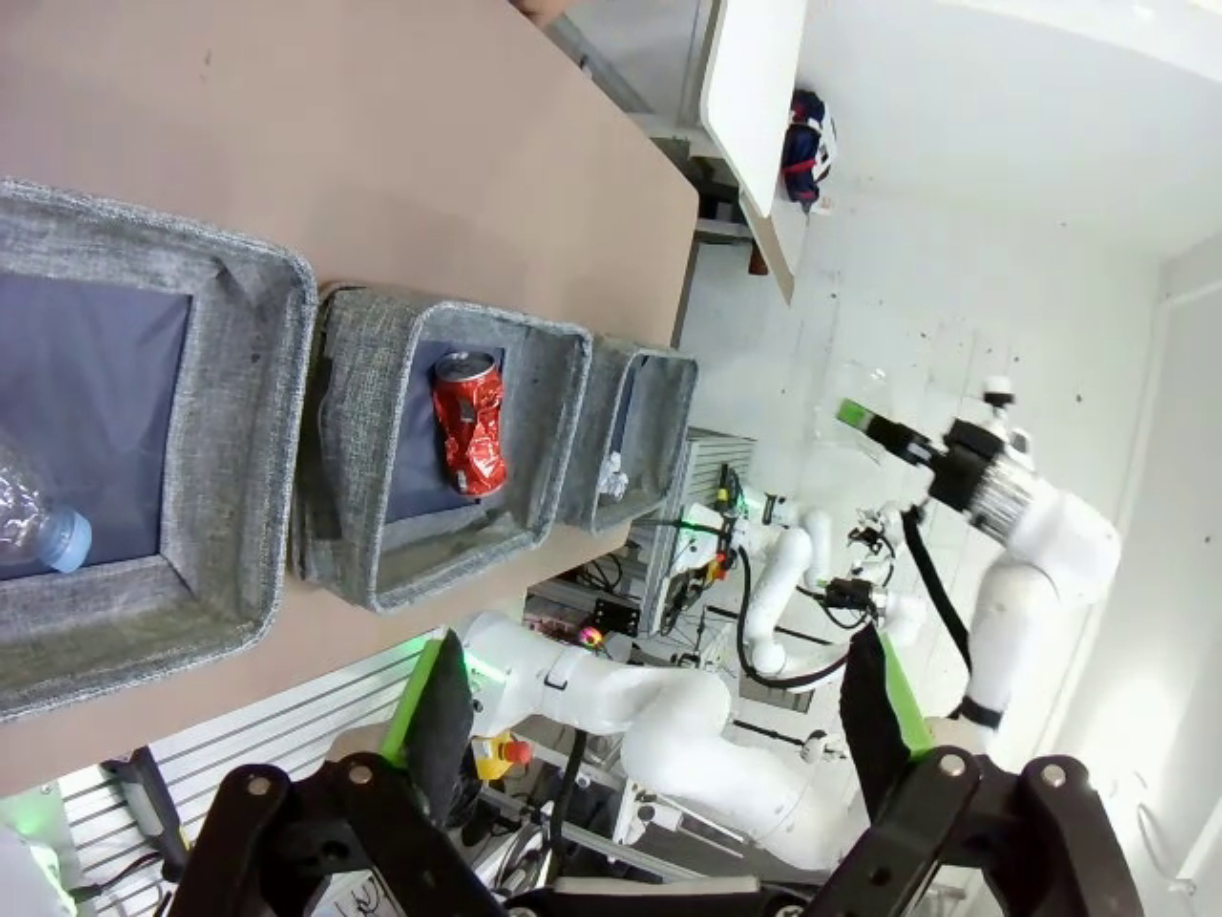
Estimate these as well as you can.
### Quick question, how long is the red can located at (468,390)? In inches, please. Reply in plain English.
The length of the red can located at (468,390) is about 5.0 inches.

### From this photo, how wide is the red can located at (468,390)? In inches, please. Reply in plain English.
A gripper closing on the red can located at (468,390) needs an opening of about 2.0 inches.

### If I'm looking through this camera, how far away is the red can located at (468,390)? In inches, please. Reply in plain English.
The camera is separated from the red can located at (468,390) by 21.8 inches.

